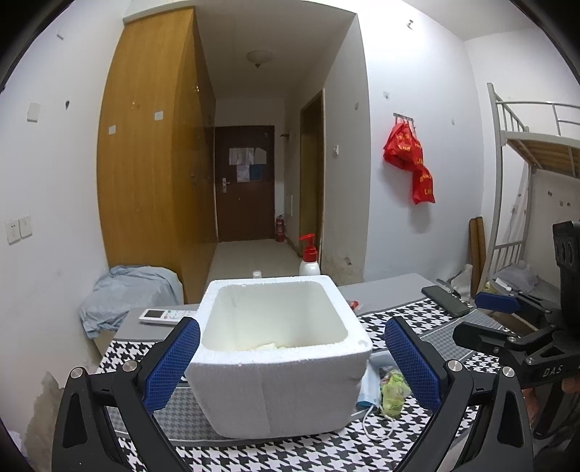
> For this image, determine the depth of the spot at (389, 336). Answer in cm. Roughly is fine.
10 cm.
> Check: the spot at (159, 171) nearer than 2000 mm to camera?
Yes.
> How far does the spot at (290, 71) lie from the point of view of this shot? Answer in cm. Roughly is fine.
218 cm.
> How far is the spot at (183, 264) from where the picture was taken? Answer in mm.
1416 mm.
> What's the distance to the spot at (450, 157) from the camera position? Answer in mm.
1462 mm.
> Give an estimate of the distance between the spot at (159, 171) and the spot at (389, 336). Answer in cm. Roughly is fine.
144 cm.
